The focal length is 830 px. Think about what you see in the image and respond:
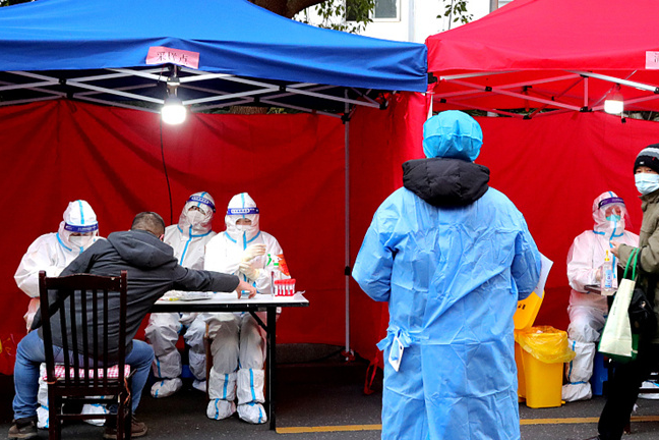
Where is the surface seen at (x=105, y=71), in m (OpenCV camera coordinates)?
(-1.69, -1.12, 6.35)

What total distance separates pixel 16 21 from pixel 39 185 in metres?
2.07

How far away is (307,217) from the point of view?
23.9ft

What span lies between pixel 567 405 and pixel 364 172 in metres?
2.35

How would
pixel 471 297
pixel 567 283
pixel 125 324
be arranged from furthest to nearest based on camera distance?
pixel 567 283 > pixel 125 324 > pixel 471 297

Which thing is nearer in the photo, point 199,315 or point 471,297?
point 471,297

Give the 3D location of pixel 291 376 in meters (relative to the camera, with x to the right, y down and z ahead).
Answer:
(-0.30, 1.22, 6.54)

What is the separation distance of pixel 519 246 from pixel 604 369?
10.7ft

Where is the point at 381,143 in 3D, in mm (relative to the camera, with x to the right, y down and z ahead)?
(386, -564, 6105)

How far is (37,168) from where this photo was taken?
6.79 meters

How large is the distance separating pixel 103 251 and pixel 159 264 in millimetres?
305

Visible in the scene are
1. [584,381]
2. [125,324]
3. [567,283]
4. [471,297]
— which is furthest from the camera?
[567,283]

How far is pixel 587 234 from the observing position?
20.0 feet

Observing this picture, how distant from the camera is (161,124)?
7065 mm

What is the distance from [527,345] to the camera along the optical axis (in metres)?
5.52

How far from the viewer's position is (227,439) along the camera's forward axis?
193 inches

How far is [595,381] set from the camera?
19.4 feet

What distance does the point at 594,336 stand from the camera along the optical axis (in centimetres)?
582

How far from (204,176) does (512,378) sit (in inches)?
181

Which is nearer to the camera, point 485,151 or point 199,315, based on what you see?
point 199,315

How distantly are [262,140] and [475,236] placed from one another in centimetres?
450

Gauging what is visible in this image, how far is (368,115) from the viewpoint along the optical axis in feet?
21.4

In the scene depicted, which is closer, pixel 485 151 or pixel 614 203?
pixel 614 203
